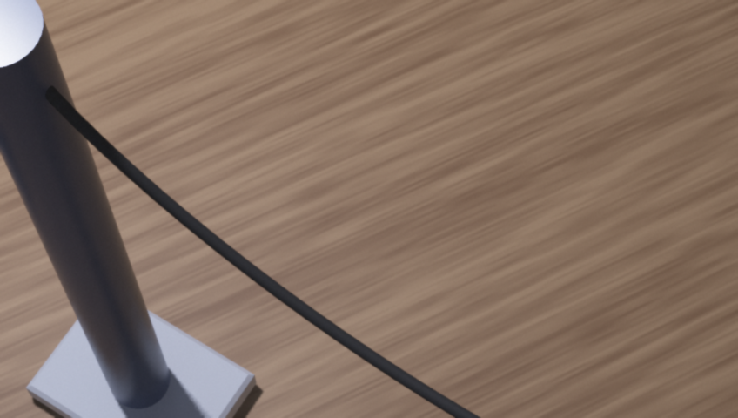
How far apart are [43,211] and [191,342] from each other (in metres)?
0.21

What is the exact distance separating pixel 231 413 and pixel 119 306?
0.13m

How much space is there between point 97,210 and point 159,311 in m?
0.21

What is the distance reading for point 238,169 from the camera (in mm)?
804

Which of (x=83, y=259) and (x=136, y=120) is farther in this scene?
(x=136, y=120)

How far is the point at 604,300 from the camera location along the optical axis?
2.535 feet

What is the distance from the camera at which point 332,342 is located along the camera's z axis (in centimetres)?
76.5

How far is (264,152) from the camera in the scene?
2.649 feet

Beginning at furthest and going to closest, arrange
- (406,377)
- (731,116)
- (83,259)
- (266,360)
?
(731,116), (266,360), (83,259), (406,377)

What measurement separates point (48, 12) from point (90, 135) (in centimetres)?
36.4

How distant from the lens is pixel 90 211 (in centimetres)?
56.0

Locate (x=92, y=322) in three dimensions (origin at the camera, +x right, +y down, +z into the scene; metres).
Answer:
(-0.107, 0.044, 0.642)

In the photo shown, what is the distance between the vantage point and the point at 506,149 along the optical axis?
0.81 meters

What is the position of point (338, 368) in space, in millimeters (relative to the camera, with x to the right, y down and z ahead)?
(-14, 73, 760)

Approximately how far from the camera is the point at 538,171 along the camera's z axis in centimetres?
80.1

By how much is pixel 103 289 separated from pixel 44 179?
0.10m

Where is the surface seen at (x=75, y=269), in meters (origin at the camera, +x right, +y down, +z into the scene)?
(-0.106, 0.022, 0.593)

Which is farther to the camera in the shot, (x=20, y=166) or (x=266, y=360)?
(x=266, y=360)

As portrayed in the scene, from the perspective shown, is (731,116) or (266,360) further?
(731,116)

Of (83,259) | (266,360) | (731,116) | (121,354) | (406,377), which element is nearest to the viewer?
(406,377)

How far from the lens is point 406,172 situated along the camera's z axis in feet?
2.63

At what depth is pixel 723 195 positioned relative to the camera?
795mm

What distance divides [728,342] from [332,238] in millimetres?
192
